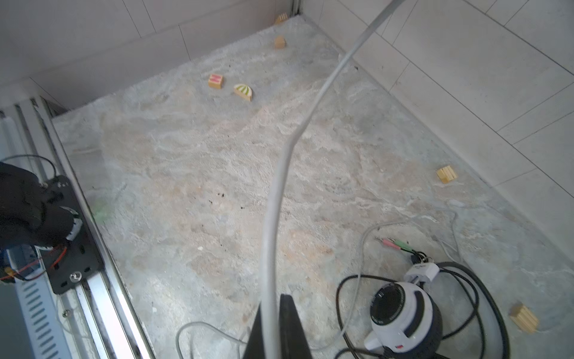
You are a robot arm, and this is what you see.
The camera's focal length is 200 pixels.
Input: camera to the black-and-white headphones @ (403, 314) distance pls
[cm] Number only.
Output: 27.4
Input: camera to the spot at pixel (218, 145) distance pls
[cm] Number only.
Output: 44.7
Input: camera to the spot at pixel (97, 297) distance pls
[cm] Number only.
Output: 33.0
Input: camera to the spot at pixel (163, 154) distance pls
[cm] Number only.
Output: 43.0
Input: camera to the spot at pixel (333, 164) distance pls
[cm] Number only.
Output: 45.2
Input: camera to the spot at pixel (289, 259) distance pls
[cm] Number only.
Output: 37.4
